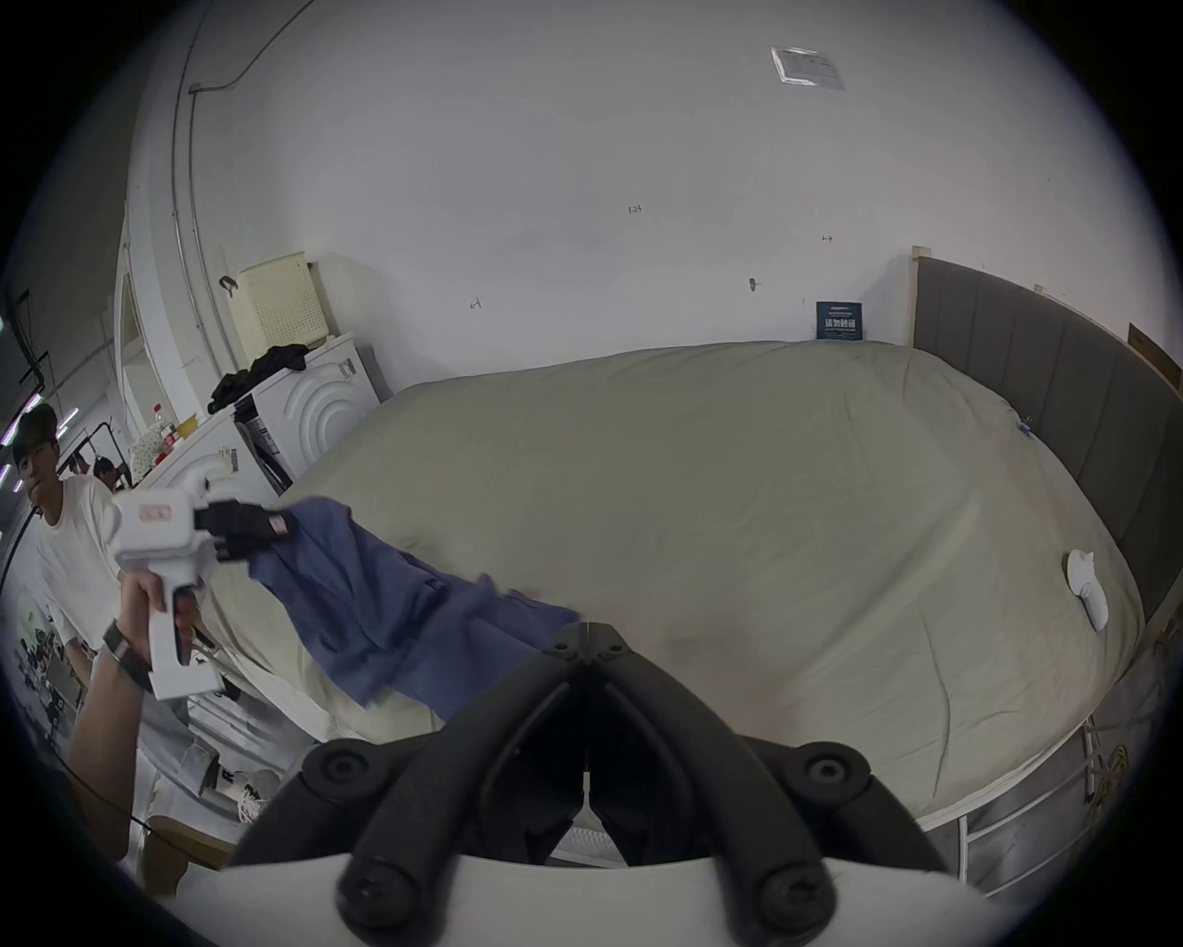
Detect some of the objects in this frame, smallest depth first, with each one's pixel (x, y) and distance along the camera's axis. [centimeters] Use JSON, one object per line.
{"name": "dark blue box", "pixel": [835, 320], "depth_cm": 92.0}
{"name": "white washing machine", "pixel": [302, 416], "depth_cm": 100.4}

